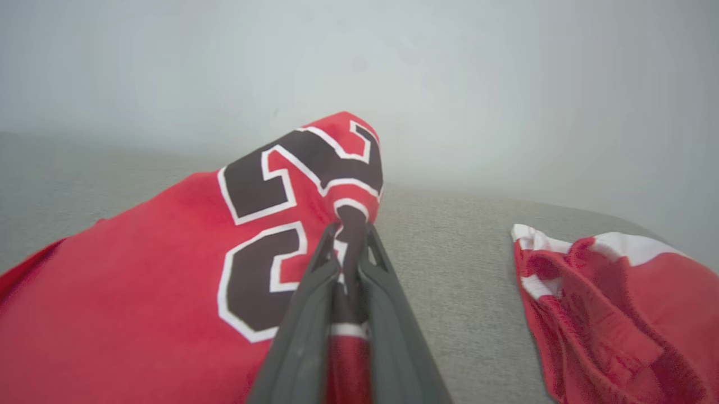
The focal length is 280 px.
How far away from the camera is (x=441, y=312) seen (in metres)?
0.176

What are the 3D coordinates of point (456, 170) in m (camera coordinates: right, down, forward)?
(0.151, -0.080, 0.429)

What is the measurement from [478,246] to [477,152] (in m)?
0.229

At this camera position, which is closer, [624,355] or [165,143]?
[624,355]

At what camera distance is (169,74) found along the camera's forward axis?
391mm

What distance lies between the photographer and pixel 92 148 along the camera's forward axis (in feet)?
0.903

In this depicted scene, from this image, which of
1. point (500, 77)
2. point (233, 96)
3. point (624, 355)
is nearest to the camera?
point (624, 355)

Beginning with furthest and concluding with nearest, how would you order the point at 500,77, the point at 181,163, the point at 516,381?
the point at 500,77, the point at 181,163, the point at 516,381

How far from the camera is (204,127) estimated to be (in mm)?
439

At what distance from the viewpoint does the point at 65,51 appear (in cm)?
38.1

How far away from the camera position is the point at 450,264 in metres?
0.208

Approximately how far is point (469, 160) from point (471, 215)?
186mm

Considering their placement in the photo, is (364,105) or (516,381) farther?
(364,105)

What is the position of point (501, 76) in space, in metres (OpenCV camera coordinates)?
(0.176, -0.180, 0.337)

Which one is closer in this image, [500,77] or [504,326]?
[504,326]

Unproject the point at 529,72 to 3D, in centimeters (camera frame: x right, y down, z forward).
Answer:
(20.7, -18.2, 32.9)

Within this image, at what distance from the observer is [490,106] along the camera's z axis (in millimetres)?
362

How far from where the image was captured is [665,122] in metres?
0.336

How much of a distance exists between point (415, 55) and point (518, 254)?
267 millimetres

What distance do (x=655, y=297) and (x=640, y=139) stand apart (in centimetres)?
31.5

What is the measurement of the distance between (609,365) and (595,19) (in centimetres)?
35.9

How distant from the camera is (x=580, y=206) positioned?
432 mm

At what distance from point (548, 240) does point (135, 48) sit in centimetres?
55.1
